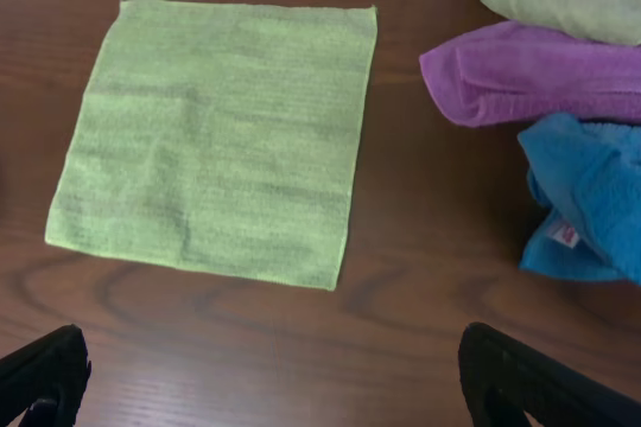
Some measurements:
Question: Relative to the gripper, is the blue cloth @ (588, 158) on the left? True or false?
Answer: false

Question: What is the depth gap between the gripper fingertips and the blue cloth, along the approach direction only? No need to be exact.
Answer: 7in

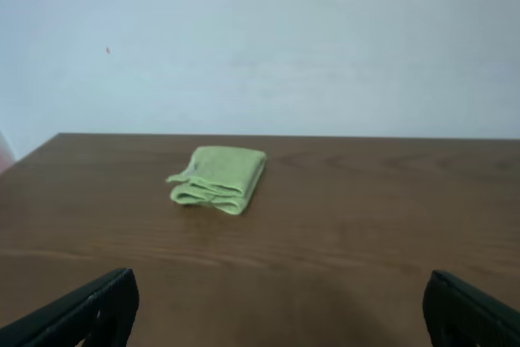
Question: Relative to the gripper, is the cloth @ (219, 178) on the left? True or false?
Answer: true

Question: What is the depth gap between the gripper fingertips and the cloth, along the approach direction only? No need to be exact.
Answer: 14in

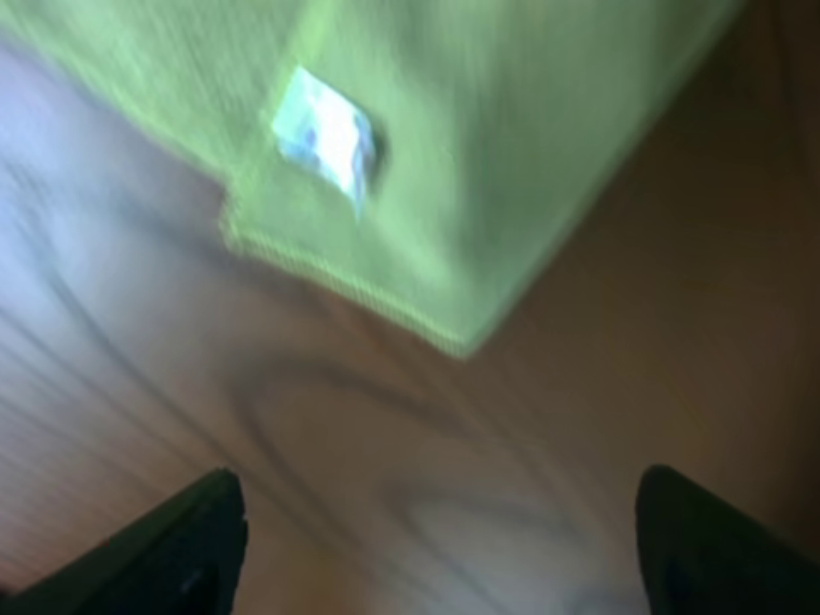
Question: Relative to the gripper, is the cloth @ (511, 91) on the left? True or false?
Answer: false

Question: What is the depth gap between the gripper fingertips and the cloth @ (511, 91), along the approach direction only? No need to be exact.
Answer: 5in

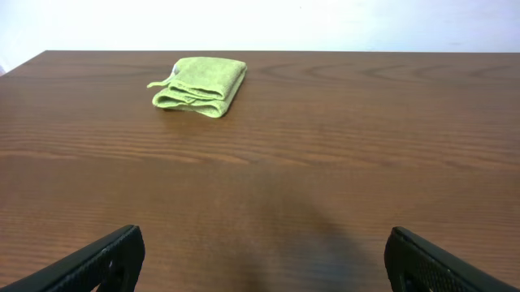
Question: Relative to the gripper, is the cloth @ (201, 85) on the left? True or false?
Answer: true

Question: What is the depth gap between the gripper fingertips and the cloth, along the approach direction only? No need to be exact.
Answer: 13in

